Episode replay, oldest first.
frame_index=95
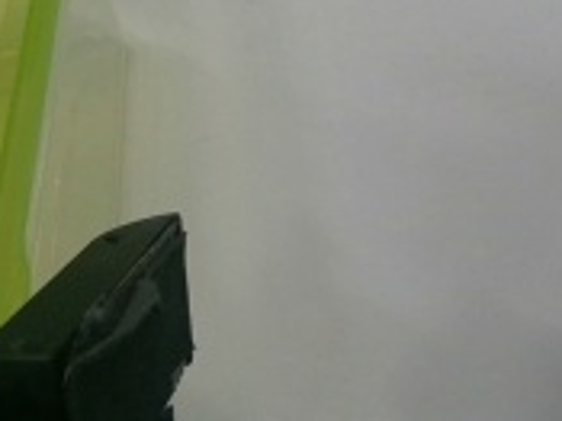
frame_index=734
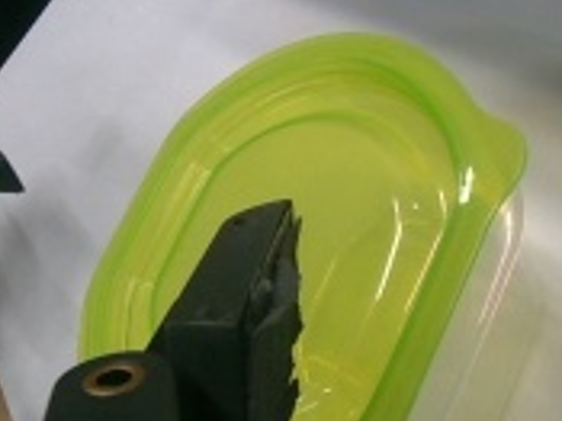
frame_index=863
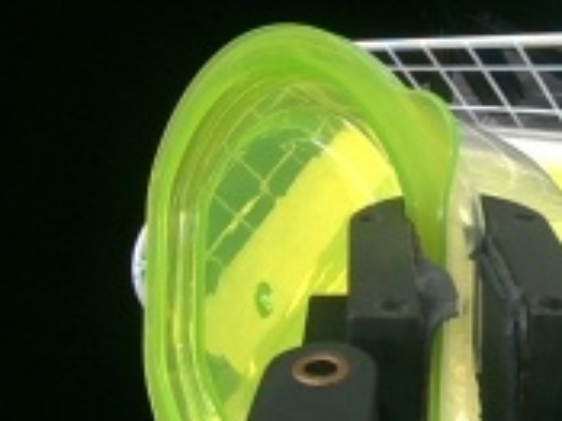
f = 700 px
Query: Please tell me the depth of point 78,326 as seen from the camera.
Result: 48.3 inches.
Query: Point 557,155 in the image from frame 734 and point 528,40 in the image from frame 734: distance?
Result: 1.7 inches.
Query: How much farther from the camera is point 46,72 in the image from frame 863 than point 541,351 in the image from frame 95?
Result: 39.8 inches.
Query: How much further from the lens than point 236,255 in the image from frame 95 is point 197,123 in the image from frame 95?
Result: 1.1 inches.
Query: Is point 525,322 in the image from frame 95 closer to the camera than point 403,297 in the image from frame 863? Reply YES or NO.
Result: NO.
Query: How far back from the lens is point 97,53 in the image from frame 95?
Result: 8.7 inches.
